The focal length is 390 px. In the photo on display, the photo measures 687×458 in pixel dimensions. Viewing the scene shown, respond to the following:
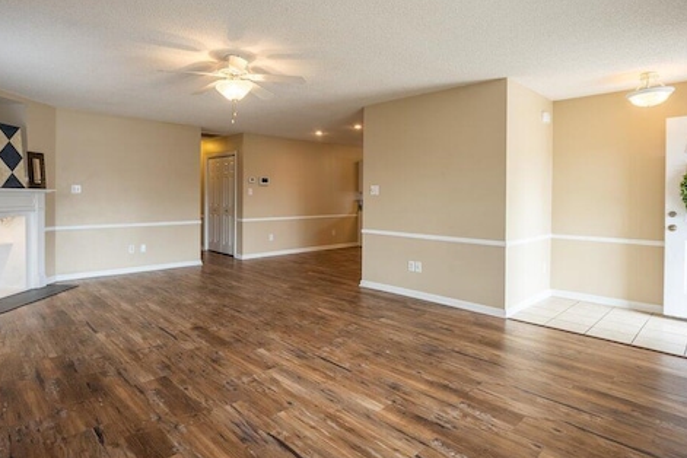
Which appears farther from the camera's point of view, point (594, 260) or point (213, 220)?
point (213, 220)

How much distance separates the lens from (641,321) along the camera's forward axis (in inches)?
169

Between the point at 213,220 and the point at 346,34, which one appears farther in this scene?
the point at 213,220

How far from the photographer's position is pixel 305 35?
2.85 m

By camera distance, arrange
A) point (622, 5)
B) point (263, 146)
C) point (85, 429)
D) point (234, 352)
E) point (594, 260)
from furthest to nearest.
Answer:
point (263, 146) → point (594, 260) → point (234, 352) → point (622, 5) → point (85, 429)

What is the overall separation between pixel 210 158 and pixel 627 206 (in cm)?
717

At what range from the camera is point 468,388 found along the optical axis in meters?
2.72

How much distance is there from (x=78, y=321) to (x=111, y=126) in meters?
3.23

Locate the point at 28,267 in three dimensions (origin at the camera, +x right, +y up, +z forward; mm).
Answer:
(-4095, -497, 4776)

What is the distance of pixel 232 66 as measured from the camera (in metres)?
3.20

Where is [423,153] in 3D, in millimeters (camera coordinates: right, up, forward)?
(946, 921, 4746)

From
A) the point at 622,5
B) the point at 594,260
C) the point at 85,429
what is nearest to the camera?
the point at 85,429

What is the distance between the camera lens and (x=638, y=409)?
8.42ft

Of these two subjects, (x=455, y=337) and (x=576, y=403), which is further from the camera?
(x=455, y=337)

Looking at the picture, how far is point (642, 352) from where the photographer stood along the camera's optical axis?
11.4 feet

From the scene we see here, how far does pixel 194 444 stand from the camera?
200 centimetres

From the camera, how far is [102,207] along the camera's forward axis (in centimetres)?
562

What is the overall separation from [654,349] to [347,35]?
356 cm

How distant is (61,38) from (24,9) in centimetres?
48

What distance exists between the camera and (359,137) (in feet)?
27.0

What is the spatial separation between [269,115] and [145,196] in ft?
7.99

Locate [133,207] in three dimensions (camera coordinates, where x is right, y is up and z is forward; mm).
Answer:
(-3372, 346, 5960)

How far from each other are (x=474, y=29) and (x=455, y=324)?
2651mm
